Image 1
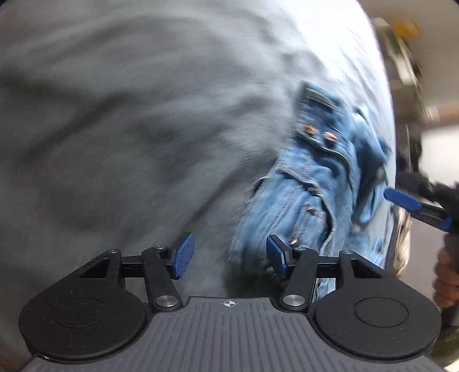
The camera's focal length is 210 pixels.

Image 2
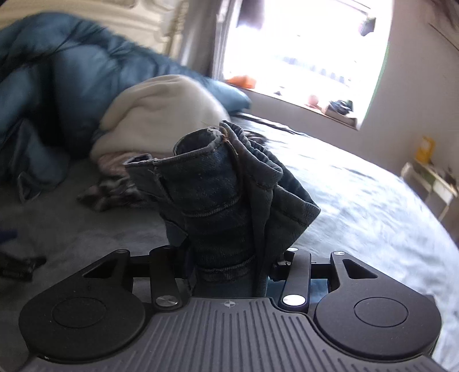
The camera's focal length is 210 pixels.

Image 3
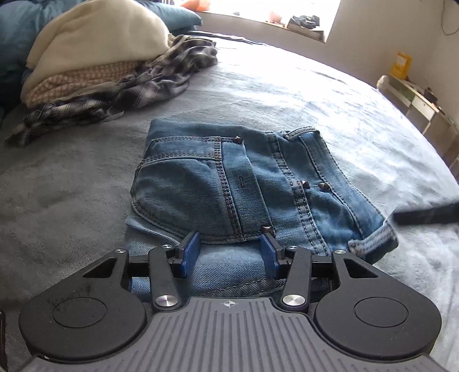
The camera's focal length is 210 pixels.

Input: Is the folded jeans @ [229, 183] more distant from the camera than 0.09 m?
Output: Yes
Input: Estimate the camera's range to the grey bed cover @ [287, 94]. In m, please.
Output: I'd say 0.470 m.
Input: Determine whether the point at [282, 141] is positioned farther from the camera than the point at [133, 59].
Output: No
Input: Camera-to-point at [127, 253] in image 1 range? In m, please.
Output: The depth is 0.148 m.
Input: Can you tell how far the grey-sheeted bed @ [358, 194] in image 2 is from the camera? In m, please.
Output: Roughly 0.680 m from the viewpoint.
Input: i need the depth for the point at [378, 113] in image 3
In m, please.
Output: It's roughly 0.586 m from the lens.
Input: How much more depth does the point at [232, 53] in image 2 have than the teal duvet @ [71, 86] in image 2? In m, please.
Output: by 1.399 m
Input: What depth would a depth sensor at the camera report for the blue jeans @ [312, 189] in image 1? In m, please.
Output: Close to 0.216 m.
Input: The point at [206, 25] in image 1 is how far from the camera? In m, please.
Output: Around 0.186 m.
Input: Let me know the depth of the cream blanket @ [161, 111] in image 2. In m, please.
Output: Roughly 0.464 m.
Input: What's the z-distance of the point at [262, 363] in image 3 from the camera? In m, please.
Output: It's 0.038 m away.
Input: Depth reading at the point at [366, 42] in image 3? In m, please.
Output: The depth is 1.201 m.
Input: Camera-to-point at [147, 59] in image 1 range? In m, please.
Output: 0.152 m or so.
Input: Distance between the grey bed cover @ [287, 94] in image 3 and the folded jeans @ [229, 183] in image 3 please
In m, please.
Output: Around 0.408 m, point to point.
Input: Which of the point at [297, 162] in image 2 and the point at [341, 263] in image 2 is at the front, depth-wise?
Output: Pretty sure it's the point at [341, 263] in image 2.
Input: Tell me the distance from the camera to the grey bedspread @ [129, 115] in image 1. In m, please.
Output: Somewhere near 0.146 m.
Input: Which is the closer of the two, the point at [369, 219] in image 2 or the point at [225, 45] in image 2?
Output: The point at [369, 219] in image 2 is closer.
